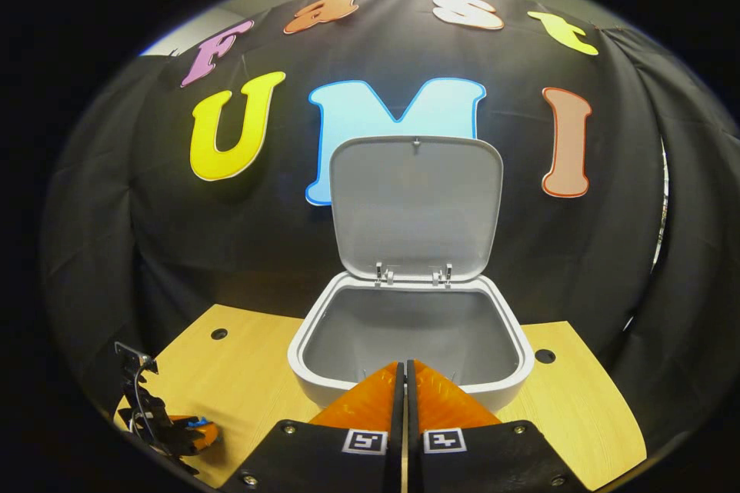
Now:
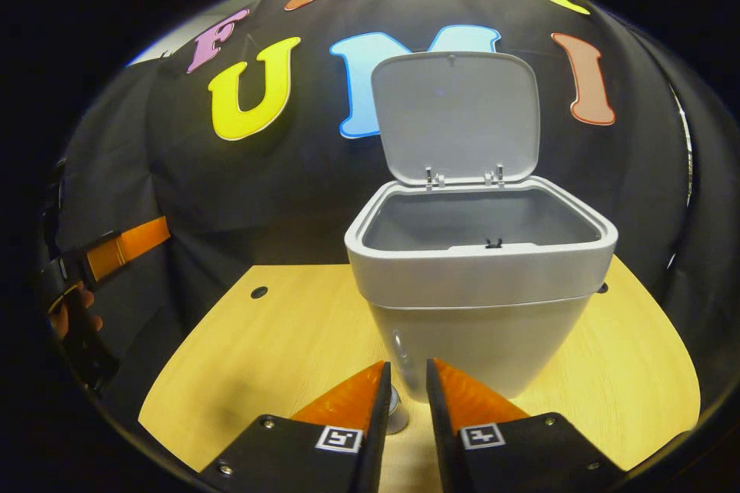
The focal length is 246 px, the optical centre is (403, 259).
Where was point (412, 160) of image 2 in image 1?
[364, 252]
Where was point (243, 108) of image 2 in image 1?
[219, 147]
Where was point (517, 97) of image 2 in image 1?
[480, 193]
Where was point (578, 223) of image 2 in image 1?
[507, 339]
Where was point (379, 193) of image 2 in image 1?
[331, 286]
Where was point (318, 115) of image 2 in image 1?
[288, 169]
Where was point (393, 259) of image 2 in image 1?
[324, 384]
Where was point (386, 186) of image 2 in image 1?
[338, 278]
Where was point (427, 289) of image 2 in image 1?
hidden
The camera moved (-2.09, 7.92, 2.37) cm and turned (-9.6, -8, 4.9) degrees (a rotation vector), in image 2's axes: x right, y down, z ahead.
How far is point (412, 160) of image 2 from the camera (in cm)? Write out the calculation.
Match in image 1: (364, 252)
Lens distortion: too large to triangulate
Depth ≈ 28.2 cm
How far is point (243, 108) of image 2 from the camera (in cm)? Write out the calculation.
Match in image 1: (219, 147)
Lens distortion: too large to triangulate
Depth ≈ 37.7 cm
